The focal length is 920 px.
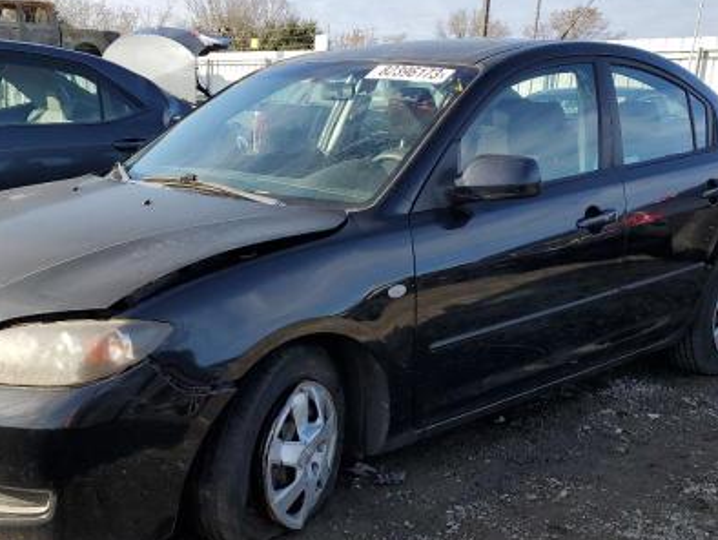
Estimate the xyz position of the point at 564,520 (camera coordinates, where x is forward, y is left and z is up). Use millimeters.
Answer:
(3315, -733, -900)

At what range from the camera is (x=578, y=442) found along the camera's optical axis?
13.3 ft

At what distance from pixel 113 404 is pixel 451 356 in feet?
4.43

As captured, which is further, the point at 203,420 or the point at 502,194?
the point at 502,194

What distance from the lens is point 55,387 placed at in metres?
2.39

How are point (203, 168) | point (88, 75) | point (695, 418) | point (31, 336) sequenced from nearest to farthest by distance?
point (31, 336) → point (203, 168) → point (695, 418) → point (88, 75)

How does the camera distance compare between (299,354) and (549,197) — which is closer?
(299,354)

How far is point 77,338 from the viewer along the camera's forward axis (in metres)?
2.44

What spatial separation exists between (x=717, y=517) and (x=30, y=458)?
2472 mm

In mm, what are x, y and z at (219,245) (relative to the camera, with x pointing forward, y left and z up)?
(2788, 426, 75)

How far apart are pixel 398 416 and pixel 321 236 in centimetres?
70

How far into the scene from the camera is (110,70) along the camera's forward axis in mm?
5825

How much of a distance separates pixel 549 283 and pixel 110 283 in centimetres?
184

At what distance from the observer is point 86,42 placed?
2594cm

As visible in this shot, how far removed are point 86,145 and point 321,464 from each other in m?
3.23

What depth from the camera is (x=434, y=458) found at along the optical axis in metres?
3.73

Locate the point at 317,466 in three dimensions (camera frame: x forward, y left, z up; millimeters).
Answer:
(3009, 136, -648)

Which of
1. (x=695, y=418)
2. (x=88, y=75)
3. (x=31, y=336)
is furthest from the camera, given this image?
(x=88, y=75)

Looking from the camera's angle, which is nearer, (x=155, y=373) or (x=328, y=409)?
(x=155, y=373)

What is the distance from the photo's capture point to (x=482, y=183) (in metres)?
3.27

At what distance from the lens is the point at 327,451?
120 inches

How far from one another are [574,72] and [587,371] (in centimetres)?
129

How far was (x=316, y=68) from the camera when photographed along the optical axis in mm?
4042
